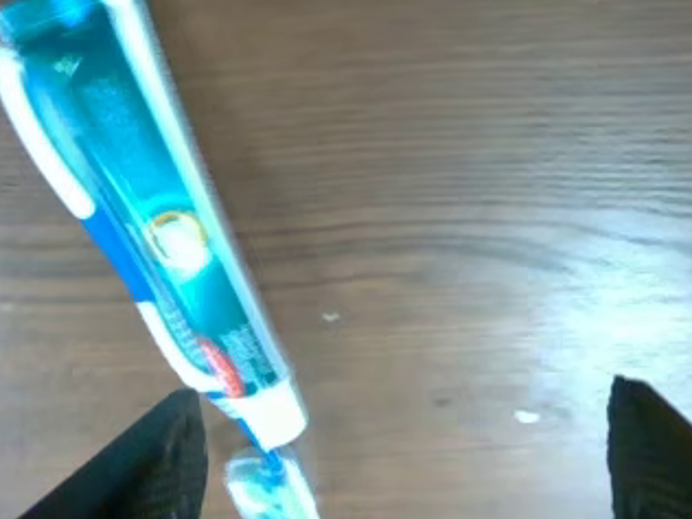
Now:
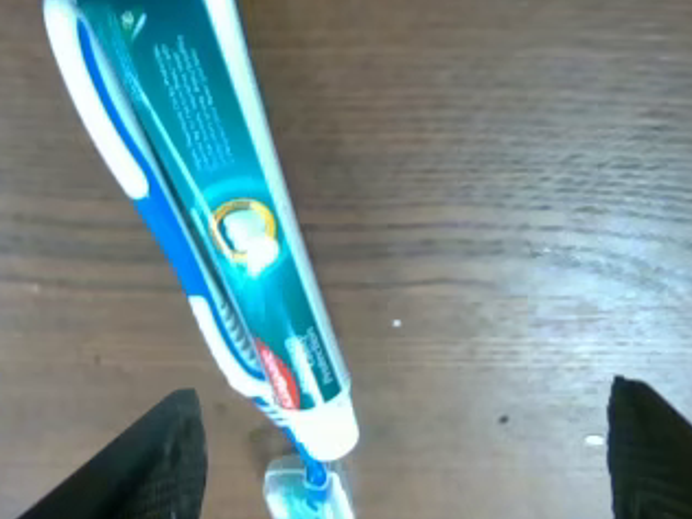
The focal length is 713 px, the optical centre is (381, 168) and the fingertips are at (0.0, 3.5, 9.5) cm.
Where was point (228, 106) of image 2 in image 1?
[152, 132]
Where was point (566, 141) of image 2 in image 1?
[458, 143]
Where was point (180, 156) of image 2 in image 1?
[114, 179]
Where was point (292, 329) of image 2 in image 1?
[228, 325]
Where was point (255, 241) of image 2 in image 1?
[185, 247]
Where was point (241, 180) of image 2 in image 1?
[168, 195]
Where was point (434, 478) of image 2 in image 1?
[386, 462]
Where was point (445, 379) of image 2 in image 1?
[383, 367]
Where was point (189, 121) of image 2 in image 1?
[121, 148]
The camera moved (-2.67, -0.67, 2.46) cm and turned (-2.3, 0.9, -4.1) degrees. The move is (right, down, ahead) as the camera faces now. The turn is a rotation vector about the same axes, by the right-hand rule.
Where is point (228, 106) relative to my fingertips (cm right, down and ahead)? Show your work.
Same point in image 1: (152, 132)
Lens distortion: small
With the camera's turn undone = (152, 132) rotated by (2.3, -0.9, 4.1) degrees = (143, 86)
Parallax in x = 143 − 228 = -85 px
Pixels from centre = 143 − 381 = -238 px
Depth = (focal length × move right − pixels from centre × move ahead) ÷ parallax = (713 × (-2.67) − (-238) × 2.46) ÷ (-85) = (-1903.71 − (-585.48)) ÷ (-85) = -1318.23 ÷ (-85) = 15.5 cm
Right of the camera = (x − centre x) × depth ÷ focal length = (228 − 381) × 15.5 ÷ 713 = -3.3 cm
Down from the camera = (y − centre y) × depth ÷ focal length = (106 − 168) × 15.5 ÷ 713 = -1.3 cm
From the fingertips = (right, down, depth) − fingertips = (-3.3, -1.3, 15.5) − (0.0, 3.5, 9.5) = (-3.3, -4.8, 6.0) cm
Between the fingers? no
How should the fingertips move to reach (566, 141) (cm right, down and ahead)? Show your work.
Same point in image 1: (458, 143)
Lens distortion: small
With the camera's turn undone = (458, 143) rotated by (2.3, -0.9, 4.1) degrees = (449, 120)
Parallax in x = 449 − 566 = -117 px
Pixels from centre = 449 − 381 = 68 px
Depth = (focal length × move right − pixels from centre × move ahead) ÷ parallax = (713 × (-2.67) − 68 × 2.46) ÷ (-117) = (-1903.71 − 167.28) ÷ (-117) = -2070.99 ÷ (-117) = 17.7 cm
Right of the camera = (x − centre x) × depth ÷ focal length = (566 − 381) × 17.7 ÷ 713 = 4.6 cm
Down from the camera = (y − centre y) × depth ÷ focal length = (141 − 168) × 17.7 ÷ 713 = -0.7 cm
From the fingertips = (right, down, depth) − fingertips = (4.6, -0.7, 17.7) − (0.0, 3.5, 9.5) = (4.6, -4.2, 8.2) cm
Between the fingers? no
